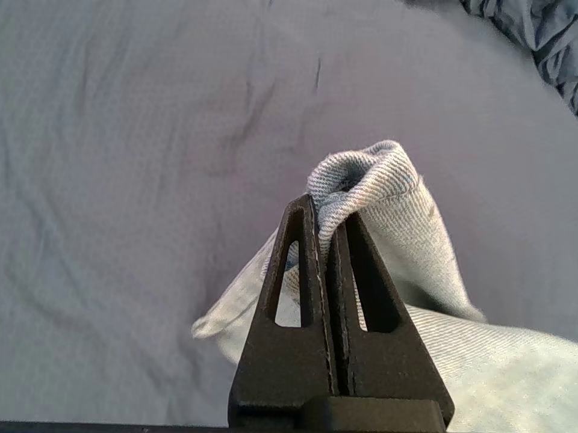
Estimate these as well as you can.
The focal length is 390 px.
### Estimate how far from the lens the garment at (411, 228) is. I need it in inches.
5.6 in.

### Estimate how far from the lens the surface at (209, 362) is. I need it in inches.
10.6 in.

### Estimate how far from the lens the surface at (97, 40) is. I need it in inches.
12.0 in.

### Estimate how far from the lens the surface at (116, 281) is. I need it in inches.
10.3 in.

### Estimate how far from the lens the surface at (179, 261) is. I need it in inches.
11.2 in.

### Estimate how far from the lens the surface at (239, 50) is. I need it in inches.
14.1 in.

